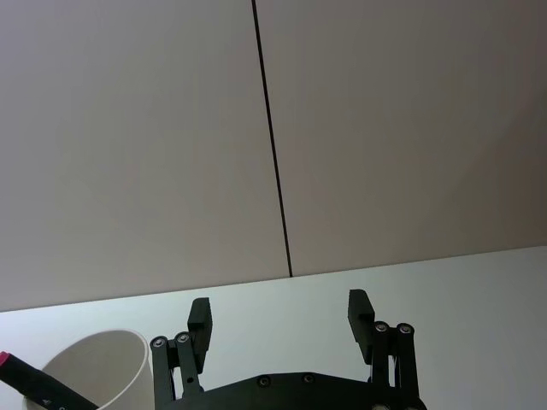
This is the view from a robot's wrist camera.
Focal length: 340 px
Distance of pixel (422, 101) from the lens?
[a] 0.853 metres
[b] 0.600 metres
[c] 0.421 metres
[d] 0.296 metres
[c]
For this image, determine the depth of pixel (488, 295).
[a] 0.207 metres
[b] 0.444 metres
[b]
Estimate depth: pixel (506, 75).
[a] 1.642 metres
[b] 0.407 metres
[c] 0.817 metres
[b]
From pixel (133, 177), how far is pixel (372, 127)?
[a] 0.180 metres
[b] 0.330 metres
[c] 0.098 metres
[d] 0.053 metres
[b]
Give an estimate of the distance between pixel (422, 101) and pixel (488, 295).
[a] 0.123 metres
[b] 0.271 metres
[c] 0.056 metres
[b]
